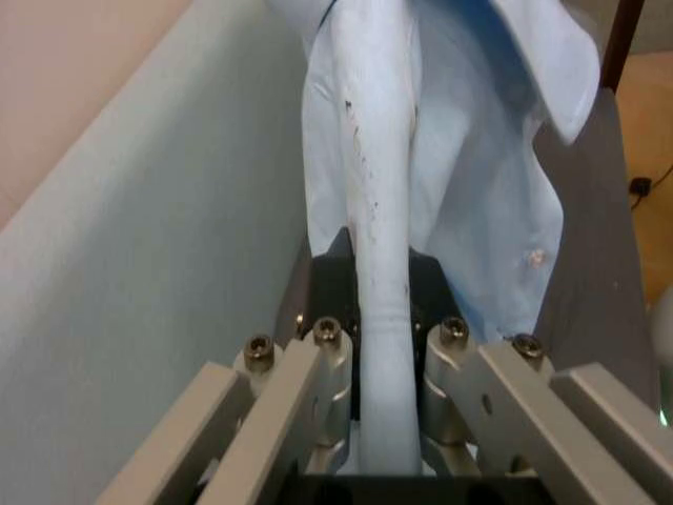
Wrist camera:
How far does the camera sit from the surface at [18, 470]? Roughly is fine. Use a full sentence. Measured from the camera, the surface at [18, 470] is 0.33m away.
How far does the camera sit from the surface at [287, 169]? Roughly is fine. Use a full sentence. Measured from the camera, the surface at [287, 169] is 0.71m away.
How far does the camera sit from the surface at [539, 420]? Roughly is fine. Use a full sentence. Measured from the camera, the surface at [539, 420] is 0.06m away.
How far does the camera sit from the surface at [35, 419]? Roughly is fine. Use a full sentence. Measured from the camera, the surface at [35, 419] is 0.34m away.
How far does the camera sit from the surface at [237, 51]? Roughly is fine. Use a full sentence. Measured from the camera, the surface at [237, 51] is 0.59m away.
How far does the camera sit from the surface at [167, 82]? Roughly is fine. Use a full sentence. Measured from the camera, the surface at [167, 82] is 0.48m away.
